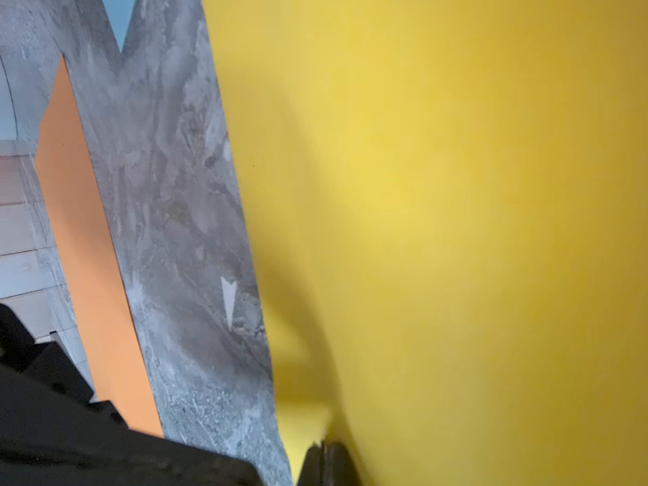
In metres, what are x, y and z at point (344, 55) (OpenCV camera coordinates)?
(0.004, -0.030, 0.064)

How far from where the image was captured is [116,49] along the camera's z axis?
15.0 cm

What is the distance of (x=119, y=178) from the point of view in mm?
179

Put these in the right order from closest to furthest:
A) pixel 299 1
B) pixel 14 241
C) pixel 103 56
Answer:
1. pixel 299 1
2. pixel 103 56
3. pixel 14 241

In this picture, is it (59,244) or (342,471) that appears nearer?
(342,471)

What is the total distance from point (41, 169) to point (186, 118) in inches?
11.91

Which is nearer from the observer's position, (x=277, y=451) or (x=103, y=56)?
(x=277, y=451)

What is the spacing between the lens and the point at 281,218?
0.090 metres

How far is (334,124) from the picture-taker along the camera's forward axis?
0.223 ft

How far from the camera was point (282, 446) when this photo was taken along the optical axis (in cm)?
11.4

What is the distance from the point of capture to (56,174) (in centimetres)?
28.7

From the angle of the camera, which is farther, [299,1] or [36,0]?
[36,0]

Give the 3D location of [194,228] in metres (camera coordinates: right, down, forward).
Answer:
(-0.047, -0.005, 0.130)

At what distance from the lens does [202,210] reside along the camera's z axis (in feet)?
0.403

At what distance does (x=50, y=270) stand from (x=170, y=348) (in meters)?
0.364

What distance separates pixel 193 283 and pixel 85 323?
258 millimetres

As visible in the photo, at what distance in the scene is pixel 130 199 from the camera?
6.78 inches

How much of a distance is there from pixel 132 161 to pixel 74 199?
134 mm

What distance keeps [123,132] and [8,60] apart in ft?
0.962

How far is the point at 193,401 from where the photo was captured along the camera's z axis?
6.50 inches

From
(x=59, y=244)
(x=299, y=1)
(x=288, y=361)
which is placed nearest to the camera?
(x=299, y=1)

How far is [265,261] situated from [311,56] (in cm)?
5.0

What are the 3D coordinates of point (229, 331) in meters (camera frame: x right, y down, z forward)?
(-0.034, 0.029, 0.125)
